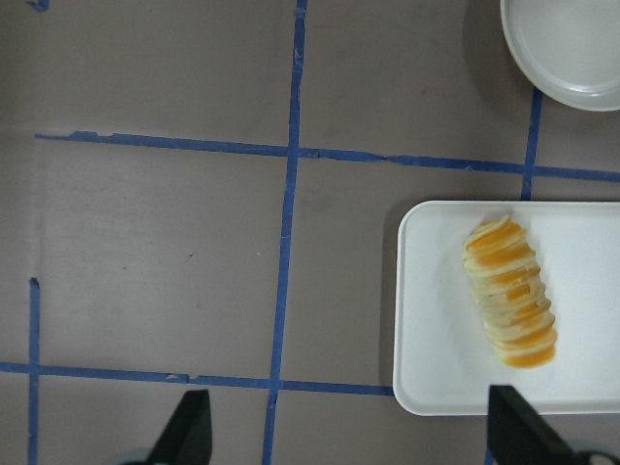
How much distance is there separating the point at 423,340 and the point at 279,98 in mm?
284

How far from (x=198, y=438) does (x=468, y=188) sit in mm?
392

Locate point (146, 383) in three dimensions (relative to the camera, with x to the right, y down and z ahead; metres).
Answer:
(-0.168, 0.155, 0.469)

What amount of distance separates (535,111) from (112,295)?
0.460m

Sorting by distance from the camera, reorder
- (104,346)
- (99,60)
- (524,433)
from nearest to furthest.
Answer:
(524,433) < (99,60) < (104,346)

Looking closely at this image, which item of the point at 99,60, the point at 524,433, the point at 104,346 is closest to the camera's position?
the point at 524,433

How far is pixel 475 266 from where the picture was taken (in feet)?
1.421

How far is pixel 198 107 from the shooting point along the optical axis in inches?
17.37

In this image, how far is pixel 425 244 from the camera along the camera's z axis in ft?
1.508

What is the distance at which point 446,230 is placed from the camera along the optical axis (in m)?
0.459

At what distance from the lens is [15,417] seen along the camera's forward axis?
0.470m

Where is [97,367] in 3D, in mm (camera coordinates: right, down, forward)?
(-217, 138, 467)

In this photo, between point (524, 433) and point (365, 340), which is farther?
point (365, 340)

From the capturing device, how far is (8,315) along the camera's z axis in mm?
459

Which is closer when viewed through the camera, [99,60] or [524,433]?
[524,433]

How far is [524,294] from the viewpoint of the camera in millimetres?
427

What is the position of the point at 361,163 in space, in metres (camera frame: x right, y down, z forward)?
(0.051, -0.068, 0.451)

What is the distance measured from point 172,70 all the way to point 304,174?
15.9 cm

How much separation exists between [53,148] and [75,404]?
261 millimetres

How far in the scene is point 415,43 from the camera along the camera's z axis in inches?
17.33

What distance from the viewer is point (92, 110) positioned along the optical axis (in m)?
0.438

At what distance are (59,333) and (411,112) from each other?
41.7 centimetres
